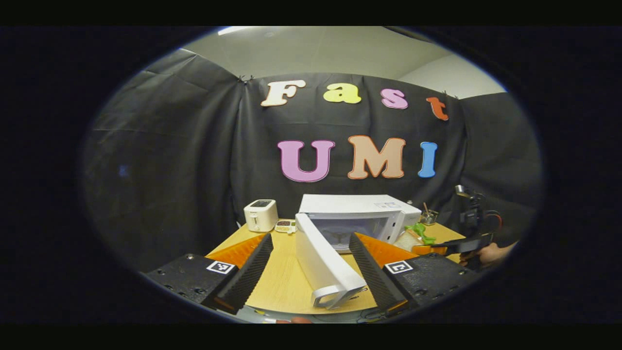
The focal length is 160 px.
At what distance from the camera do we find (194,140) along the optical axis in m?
0.58

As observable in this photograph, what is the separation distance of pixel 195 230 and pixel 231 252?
0.76 m

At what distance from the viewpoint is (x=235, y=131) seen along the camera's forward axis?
0.82 metres

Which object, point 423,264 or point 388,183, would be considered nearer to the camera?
point 423,264

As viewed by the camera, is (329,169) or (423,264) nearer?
(423,264)

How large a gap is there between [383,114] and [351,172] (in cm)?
44.2

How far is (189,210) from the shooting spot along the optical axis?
0.56 meters

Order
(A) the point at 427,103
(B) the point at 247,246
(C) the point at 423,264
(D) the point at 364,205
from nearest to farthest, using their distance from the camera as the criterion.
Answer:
(C) the point at 423,264 → (B) the point at 247,246 → (D) the point at 364,205 → (A) the point at 427,103

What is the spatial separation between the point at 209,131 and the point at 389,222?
944 millimetres

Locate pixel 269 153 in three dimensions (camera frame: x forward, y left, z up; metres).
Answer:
(0.830, 0.233, 0.154)

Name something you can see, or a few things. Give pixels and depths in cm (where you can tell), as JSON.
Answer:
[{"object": "food", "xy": [419, 230]}, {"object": "white toaster", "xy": [261, 215], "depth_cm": 65.3}, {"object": "small dish", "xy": [285, 225], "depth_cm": 75.8}, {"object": "microwave", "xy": [359, 214], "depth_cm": 45.1}]

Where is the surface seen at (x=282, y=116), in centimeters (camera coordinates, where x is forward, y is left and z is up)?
(80.4, 16.8, 39.0)

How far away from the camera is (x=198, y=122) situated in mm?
578

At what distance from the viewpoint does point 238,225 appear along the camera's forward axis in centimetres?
90.7

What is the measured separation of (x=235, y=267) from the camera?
0.07 m

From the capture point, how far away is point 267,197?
85.8 centimetres

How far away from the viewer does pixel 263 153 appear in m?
0.83

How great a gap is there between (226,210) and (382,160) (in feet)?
3.21
